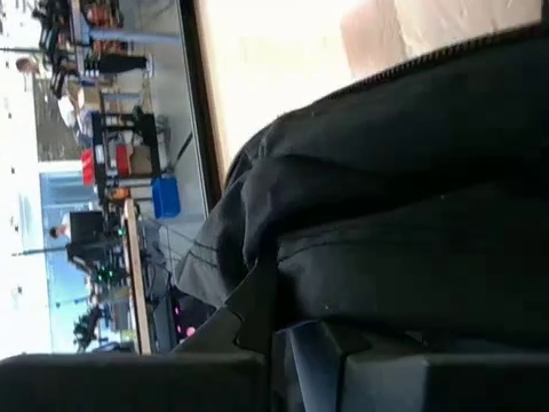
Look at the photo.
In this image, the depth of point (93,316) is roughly 268.7 cm.
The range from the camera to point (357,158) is 9.2 cm.
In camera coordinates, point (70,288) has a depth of 294.4 cm.
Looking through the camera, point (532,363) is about 3.7 cm away.
